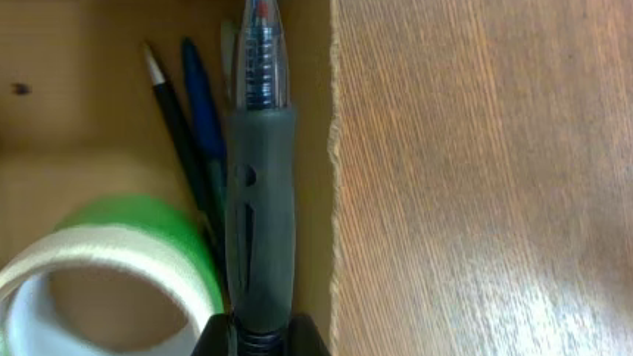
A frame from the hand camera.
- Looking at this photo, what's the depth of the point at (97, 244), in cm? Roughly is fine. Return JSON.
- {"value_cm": 15}
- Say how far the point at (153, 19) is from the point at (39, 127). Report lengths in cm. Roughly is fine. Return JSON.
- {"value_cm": 7}
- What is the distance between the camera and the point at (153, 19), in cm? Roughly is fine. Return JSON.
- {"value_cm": 21}
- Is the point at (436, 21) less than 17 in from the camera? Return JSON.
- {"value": true}
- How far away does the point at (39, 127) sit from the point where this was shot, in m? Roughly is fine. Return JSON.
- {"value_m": 0.21}
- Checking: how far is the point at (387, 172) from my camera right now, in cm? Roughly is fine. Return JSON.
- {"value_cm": 25}
